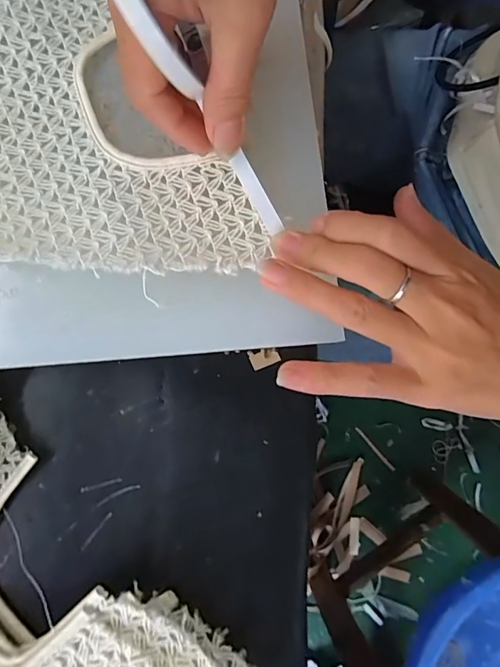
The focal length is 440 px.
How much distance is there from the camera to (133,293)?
0.21m

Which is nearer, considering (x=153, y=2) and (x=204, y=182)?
(x=153, y=2)

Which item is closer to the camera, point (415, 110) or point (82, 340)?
point (82, 340)

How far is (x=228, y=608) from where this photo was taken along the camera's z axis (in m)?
0.24

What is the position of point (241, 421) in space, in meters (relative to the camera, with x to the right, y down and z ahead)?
(-0.006, 0.043, 0.250)

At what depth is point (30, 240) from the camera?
0.641 feet

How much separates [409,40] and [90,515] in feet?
1.49

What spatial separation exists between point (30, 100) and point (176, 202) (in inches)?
3.90

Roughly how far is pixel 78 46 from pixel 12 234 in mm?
109

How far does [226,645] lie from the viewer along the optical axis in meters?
0.24

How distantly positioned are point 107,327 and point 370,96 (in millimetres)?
336

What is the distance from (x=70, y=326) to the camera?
8.19 inches

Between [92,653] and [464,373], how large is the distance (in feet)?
0.68

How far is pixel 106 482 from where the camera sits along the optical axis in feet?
0.82

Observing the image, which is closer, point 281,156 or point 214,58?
point 214,58

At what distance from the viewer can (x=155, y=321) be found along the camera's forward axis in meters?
0.21

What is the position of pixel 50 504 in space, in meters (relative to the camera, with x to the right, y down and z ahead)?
(-0.105, 0.084, 0.247)

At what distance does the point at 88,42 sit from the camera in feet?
0.67

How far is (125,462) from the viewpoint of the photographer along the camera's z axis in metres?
0.25

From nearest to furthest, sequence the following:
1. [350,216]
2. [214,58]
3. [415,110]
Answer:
1. [214,58]
2. [350,216]
3. [415,110]

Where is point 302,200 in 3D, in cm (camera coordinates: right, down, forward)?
(3.4, -8.9, 27.0)

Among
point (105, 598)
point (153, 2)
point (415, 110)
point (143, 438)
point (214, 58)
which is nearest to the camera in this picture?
point (153, 2)

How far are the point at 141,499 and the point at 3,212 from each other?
163 millimetres
